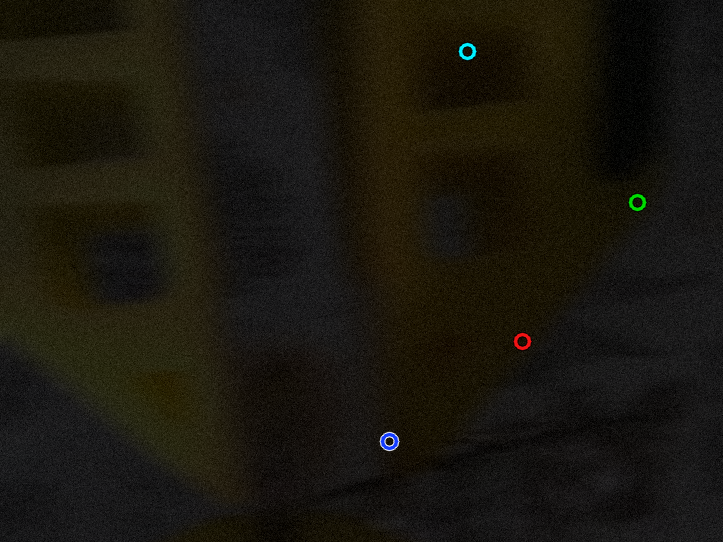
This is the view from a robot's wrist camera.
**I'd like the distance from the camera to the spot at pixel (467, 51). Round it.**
9 centimeters.

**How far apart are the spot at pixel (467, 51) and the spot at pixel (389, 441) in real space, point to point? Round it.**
4 centimeters.

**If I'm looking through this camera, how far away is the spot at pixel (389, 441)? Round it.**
10 centimeters.

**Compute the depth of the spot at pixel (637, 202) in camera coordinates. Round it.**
10 centimeters.

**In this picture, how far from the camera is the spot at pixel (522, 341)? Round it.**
10 centimeters.

